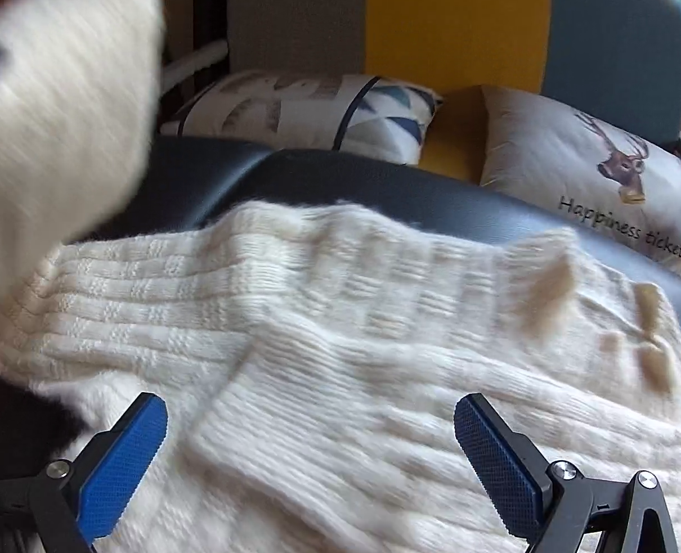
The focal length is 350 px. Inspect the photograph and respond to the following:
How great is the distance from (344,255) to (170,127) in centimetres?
59.3

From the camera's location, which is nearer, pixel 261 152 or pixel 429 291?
pixel 429 291

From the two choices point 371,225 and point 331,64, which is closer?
point 371,225

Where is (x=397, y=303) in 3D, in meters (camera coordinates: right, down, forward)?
(0.028, 0.013, 0.171)

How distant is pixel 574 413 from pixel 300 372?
137 millimetres

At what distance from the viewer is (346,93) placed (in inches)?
21.34

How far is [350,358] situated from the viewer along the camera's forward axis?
15.4cm

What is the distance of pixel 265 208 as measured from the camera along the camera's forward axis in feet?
0.658

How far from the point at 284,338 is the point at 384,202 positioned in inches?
5.33

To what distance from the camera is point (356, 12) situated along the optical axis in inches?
22.84

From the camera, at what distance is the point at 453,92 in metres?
0.630

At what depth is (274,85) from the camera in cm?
58.4

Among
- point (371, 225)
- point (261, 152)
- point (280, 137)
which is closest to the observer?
point (371, 225)

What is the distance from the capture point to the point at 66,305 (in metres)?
0.173

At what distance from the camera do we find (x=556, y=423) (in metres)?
0.130

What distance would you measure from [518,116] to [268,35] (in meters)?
0.584

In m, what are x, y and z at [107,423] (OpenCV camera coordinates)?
(-0.107, 0.068, 0.124)

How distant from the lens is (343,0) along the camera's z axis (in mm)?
570

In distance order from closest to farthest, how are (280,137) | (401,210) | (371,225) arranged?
(371,225), (401,210), (280,137)

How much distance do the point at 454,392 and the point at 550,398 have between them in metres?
0.051

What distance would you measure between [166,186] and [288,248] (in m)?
0.171

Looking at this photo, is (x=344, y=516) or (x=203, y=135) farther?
(x=203, y=135)

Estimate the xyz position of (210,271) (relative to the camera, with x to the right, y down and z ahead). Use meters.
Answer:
(-0.072, -0.003, 0.184)
